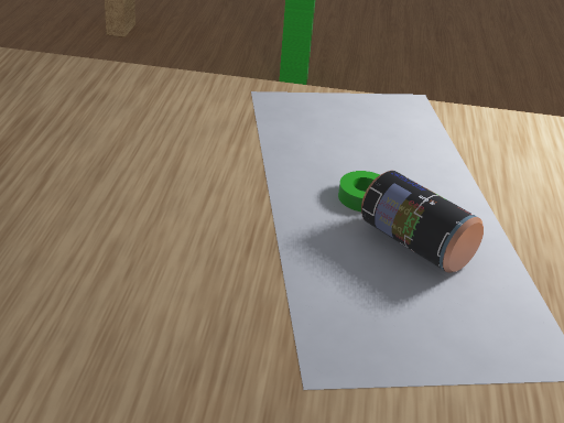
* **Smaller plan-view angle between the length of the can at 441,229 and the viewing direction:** 46 degrees
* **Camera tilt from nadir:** 56 degrees
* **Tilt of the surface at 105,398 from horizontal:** 0 degrees
